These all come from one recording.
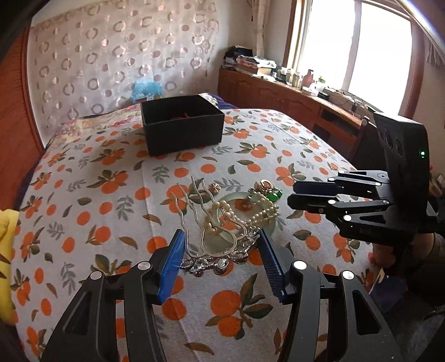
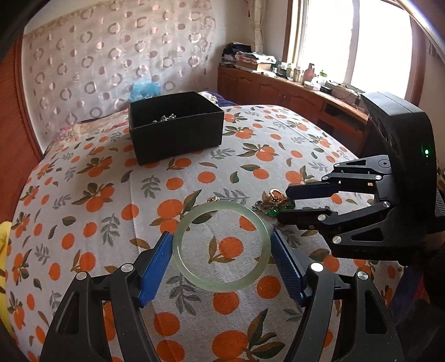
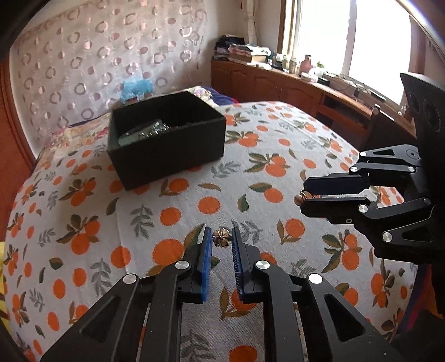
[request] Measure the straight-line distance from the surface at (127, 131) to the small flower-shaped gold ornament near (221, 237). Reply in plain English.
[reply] The distance is about 221 mm.
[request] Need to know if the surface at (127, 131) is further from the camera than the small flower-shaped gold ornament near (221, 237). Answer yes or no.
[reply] Yes
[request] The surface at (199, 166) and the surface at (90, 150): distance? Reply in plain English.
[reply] roughly 199 mm
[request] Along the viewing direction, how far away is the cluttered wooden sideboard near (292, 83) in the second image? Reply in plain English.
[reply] It's 1159 mm away.
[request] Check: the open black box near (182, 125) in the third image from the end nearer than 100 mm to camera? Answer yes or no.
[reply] No
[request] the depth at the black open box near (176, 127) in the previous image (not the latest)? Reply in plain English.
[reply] Around 201 mm.
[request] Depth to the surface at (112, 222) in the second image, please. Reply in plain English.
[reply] Its depth is about 151 mm.
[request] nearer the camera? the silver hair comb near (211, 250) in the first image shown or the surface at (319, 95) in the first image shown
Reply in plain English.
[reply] It looks like the silver hair comb near (211, 250) in the first image shown is nearer.
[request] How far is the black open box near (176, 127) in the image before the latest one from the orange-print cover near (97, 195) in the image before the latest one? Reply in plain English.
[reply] 133 mm or so.
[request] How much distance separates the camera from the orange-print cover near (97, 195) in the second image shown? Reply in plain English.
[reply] Roughly 172 mm.
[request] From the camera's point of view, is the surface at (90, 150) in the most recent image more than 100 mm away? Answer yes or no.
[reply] Yes
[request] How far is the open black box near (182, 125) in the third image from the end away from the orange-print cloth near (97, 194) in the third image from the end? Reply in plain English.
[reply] Somewhere around 158 mm.
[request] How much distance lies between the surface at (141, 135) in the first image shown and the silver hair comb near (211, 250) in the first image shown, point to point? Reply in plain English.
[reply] 261 mm
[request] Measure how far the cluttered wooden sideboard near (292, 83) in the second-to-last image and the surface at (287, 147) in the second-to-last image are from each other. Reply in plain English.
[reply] About 1298 mm, straight-line.
